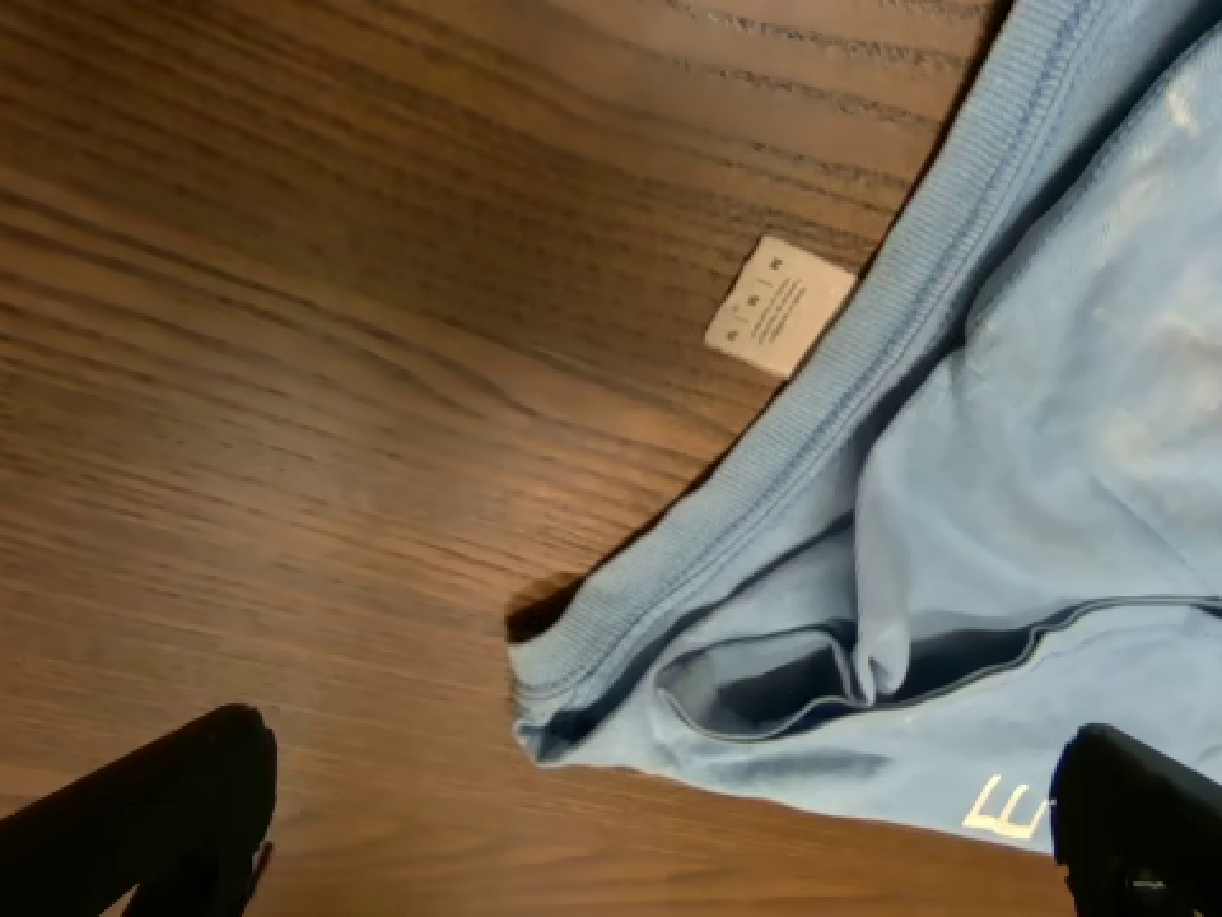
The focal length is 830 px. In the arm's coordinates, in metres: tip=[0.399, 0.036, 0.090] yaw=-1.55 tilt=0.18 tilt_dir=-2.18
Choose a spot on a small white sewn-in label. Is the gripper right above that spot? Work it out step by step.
Small white sewn-in label: pixel (795, 289)
Where the gripper would land: (599, 375)
Offset right in the picture ~ 0.041 m
Offset up in the picture ~ 0.018 m
Picture right, in the arm's axes = (cos(yaw), sin(yaw)) = (cos(-1.55), sin(-1.55)) = (0.021, -1.000)
Picture up, in the arm's axes = (-sin(yaw), cos(yaw)) = (1.000, 0.021)
Move = offset right * picture right + offset up * picture up = 0.041 * (0.021, -1.000) + 0.018 * (1.000, 0.021) = (0.019, -0.041) m
Target = tip + move = (0.399, 0.036) + (0.019, -0.041) = (0.418, -0.005) m
Length of the move = sqrt(0.019**2 + (-0.041)**2) = 0.045 m
Lined up (within 0.02 m)? 0.045 >= 0.02, so no
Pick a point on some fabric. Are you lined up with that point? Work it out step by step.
Fabric: pixel (1121, 419)
Where the gripper would land: (599, 375)
Offset right in the picture ~ 0.119 m
Offset up in the picture ~ -0.013 m
Picture right, in the arm's axes = (cos(yaw), sin(yaw)) = (cos(-1.55), sin(-1.55)) = (0.021, -1.000)
Picture up, in the arm's axes = (-sin(yaw), cos(yaw)) = (1.000, 0.021)
Move = offset right * picture right + offset up * picture up = 0.119 * (0.021, -1.000) + (-0.013) * (1.000, 0.021) = (-0.011, -0.119) m
Target = tip + move = (0.399, 0.036) + (-0.011, -0.119) = (0.388, -0.083) m
Length of the move = sqrt((-0.011)**2 + (-0.119)**2) = 0.120 m
Lined up (within 0.02 m)? 0.120 >= 0.02, so no
